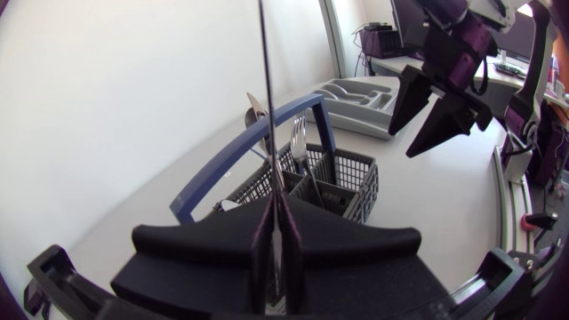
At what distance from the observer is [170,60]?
585 millimetres

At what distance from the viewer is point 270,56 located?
2.991 ft

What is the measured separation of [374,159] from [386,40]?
1.259 meters

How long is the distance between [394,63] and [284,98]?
759mm

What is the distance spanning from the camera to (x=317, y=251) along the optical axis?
0.123ft

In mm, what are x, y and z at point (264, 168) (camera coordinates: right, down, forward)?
(-17, 35, 302)

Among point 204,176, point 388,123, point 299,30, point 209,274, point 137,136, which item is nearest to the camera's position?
point 209,274

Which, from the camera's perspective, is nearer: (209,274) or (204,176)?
(209,274)

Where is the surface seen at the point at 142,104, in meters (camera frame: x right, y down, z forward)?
(-0.440, -0.134, 0.552)

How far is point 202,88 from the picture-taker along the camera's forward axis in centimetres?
70.2

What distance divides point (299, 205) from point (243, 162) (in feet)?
1.563

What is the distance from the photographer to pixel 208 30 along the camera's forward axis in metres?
0.657

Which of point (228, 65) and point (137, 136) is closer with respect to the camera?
point (137, 136)

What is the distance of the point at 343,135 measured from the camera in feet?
1.715

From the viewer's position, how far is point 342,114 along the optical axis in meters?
0.595

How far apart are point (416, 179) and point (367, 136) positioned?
0.190m

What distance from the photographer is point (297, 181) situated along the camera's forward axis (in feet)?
0.918

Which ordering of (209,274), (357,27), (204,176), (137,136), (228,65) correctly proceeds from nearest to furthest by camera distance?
(209,274), (204,176), (137,136), (228,65), (357,27)

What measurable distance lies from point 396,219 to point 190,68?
2.454 ft

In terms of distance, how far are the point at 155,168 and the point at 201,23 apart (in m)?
0.563

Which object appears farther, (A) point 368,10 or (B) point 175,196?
(A) point 368,10

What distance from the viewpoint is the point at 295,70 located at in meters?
1.054

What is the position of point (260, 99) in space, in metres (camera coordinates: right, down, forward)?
(-0.074, -0.212, 0.913)
